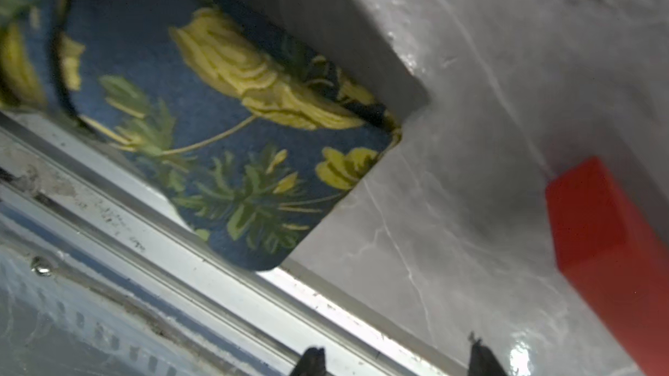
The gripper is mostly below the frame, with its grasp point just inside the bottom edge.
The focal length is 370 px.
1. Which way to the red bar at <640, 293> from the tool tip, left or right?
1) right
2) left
1) right
